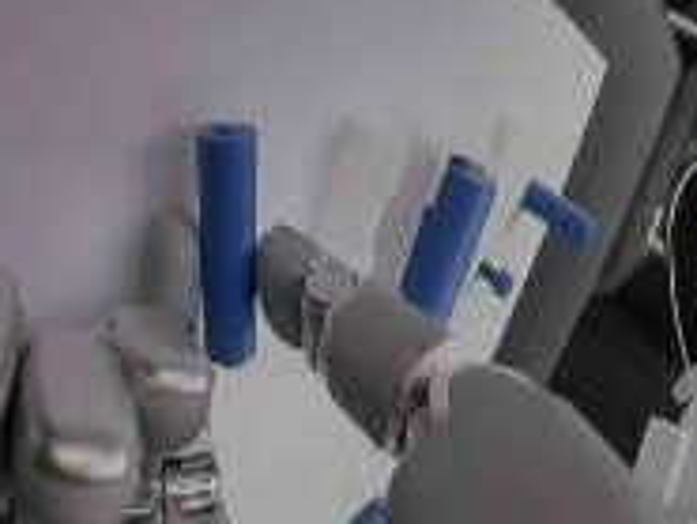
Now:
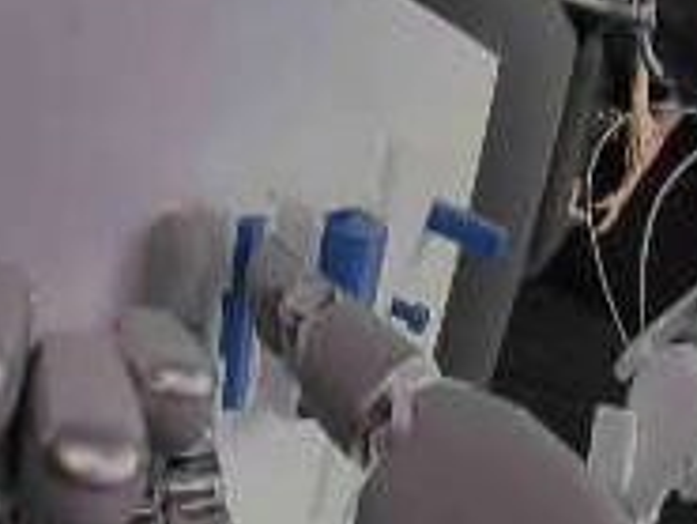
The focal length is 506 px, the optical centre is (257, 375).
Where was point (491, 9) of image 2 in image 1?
[607, 14]
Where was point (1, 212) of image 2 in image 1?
[198, 74]
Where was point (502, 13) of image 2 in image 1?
[616, 20]
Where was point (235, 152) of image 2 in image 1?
[381, 82]
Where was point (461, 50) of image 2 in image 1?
[574, 46]
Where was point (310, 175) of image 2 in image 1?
[435, 121]
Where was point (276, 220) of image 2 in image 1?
[402, 153]
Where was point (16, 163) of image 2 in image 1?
[217, 37]
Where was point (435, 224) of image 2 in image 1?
[528, 201]
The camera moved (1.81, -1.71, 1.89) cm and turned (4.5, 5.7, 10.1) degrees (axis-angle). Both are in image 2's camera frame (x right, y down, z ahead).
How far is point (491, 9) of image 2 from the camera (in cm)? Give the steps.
Same point in image 1: (607, 14)
Lens distortion: too large to triangulate
Estimated depth ~ 27.0 cm
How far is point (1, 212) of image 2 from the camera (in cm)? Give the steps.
Same point in image 1: (198, 74)
Lens distortion: too large to triangulate
Estimated depth ~ 9.4 cm
